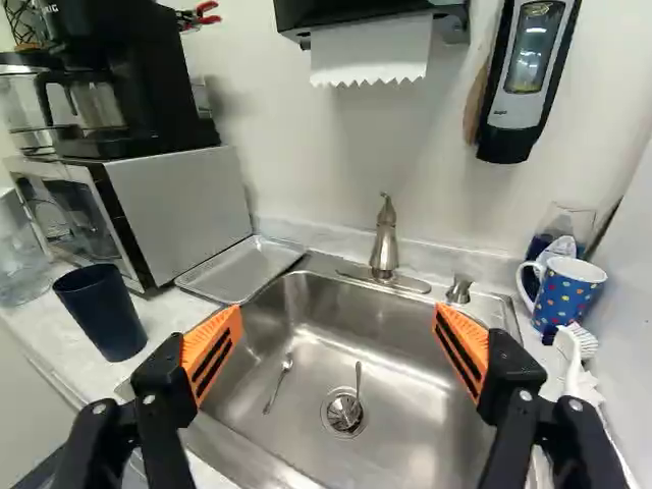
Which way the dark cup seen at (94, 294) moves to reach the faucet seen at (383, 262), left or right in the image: right.
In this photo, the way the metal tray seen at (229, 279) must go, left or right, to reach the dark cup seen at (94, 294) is left.
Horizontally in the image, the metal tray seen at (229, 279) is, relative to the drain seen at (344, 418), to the left.
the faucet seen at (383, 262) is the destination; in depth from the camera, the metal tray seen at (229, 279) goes closer
